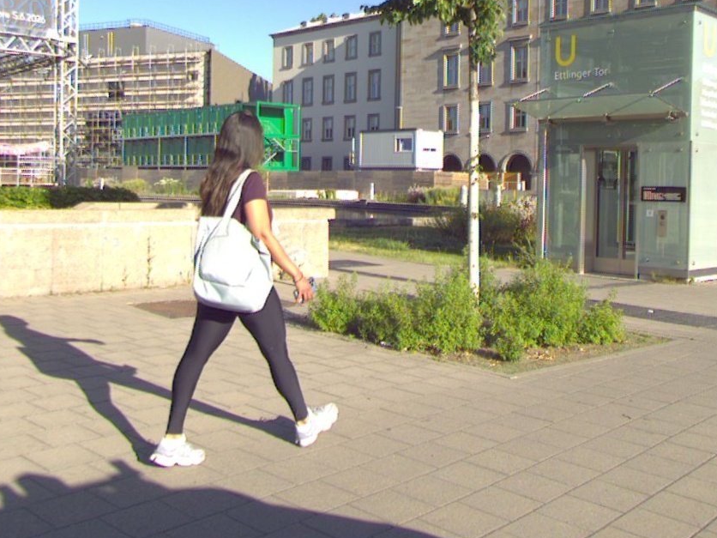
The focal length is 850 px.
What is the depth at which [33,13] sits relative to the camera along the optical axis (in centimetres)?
1540

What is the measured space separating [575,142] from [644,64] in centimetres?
174

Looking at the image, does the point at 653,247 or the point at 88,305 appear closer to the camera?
the point at 88,305

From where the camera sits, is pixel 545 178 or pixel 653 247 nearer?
pixel 653 247

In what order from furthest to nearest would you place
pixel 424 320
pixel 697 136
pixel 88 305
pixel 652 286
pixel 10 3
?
pixel 10 3, pixel 697 136, pixel 652 286, pixel 88 305, pixel 424 320

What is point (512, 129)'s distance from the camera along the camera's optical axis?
69.5m

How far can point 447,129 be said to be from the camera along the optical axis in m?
74.3

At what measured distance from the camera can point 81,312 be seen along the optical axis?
8183 mm

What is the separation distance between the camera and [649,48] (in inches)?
542

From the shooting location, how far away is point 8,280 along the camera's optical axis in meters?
8.99

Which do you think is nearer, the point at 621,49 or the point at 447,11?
the point at 447,11

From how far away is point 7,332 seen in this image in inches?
281

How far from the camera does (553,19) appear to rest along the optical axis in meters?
14.9

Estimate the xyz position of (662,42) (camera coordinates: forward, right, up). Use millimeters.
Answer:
(13626, 4862, 3502)

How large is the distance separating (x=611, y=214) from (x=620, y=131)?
5.42ft

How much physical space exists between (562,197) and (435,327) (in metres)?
8.52

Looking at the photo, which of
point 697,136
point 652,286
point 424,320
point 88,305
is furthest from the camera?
point 697,136

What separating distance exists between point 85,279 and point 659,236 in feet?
29.7

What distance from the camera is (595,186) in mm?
14960

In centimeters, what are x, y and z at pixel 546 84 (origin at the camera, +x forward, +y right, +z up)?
(1514, 336, 318)

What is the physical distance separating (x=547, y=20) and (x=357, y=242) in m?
6.03

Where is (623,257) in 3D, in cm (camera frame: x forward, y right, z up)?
(1484, 452, 20)

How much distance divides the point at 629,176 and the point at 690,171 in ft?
4.16
